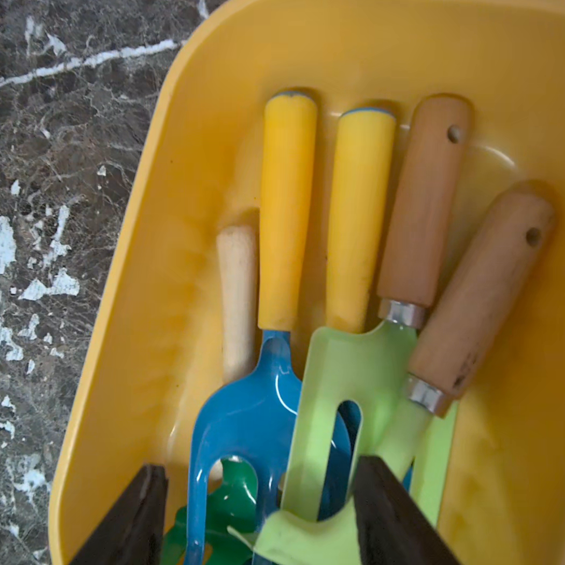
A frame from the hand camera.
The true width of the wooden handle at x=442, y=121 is 2.1 cm.
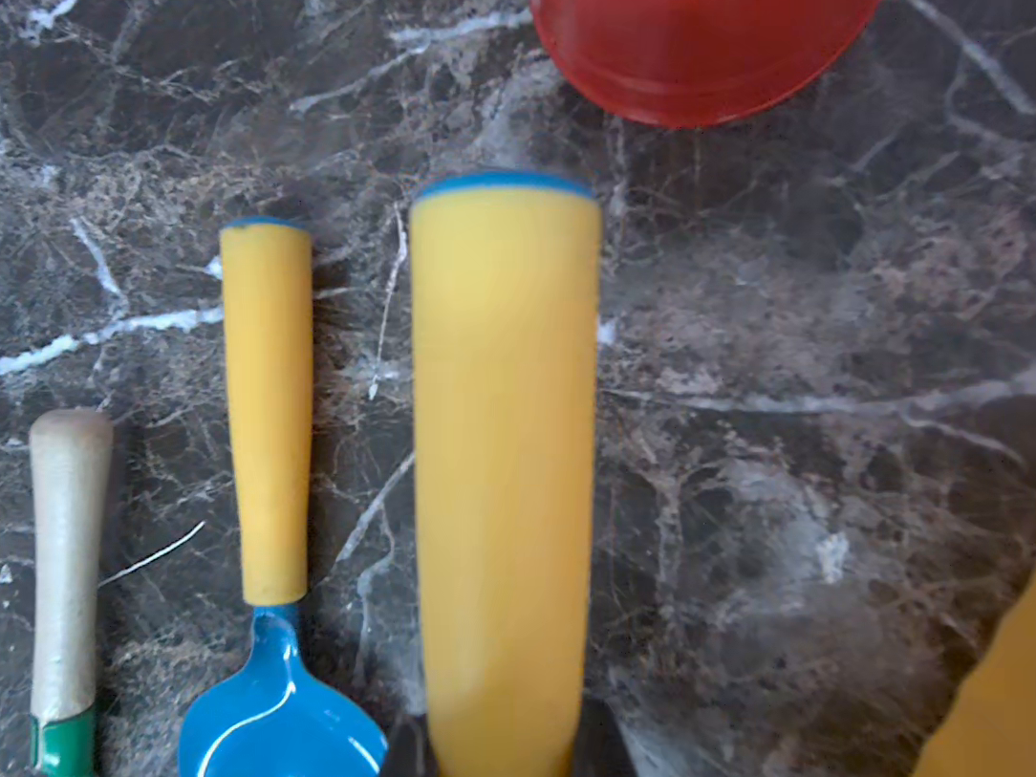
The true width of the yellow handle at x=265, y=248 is 2.3 cm.
